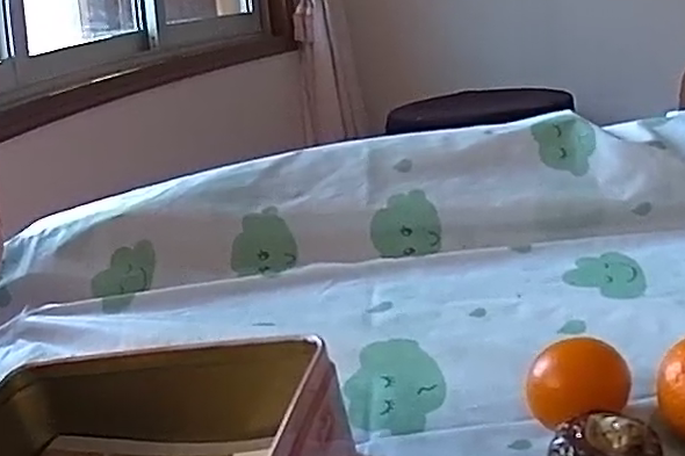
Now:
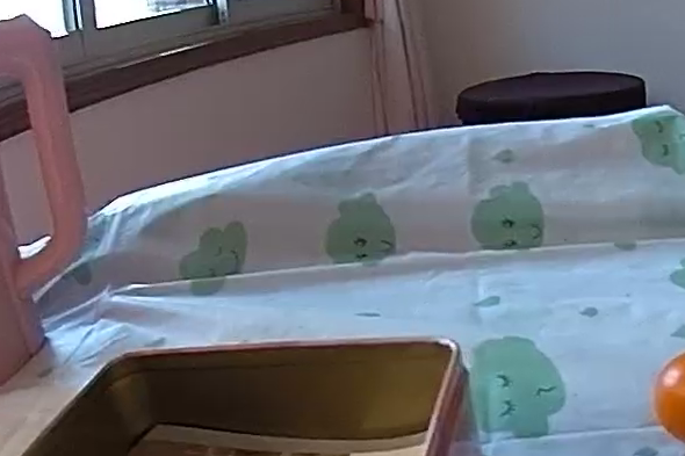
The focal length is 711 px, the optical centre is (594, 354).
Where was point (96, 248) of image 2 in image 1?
[14, 271]
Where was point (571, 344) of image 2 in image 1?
[455, 343]
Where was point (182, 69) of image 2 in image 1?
[112, 95]
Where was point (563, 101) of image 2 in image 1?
[491, 118]
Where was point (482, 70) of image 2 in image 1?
[411, 90]
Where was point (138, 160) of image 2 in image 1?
[67, 187]
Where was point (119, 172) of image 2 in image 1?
[43, 198]
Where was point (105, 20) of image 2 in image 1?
[37, 47]
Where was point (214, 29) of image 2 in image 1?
[144, 55]
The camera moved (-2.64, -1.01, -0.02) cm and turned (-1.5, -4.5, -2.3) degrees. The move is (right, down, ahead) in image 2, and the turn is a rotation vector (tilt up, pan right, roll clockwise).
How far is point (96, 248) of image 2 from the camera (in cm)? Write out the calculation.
Same point in image 1: (14, 271)
Lens distortion: too large to triangulate
Estimated depth ≈ 38.8 cm
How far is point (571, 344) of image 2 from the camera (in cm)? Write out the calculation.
Same point in image 1: (455, 343)
Lens distortion: small
Corrected for the turn = (455, 343) rotated by (1.5, 4.5, 2.3) degrees = (513, 320)
Shift in x = 513 - 571 = -58 px
Pixels from centre = 513 - 594 = -81 px
Depth = (focal length * move right - pixels from centre * move ahead) / shift = (711 * (-2.64) - (-81) * (-0.02)) / (-58) = (-1877.04 - 1.62) / (-58) = -1878.66 / (-58) = 32.4 cm
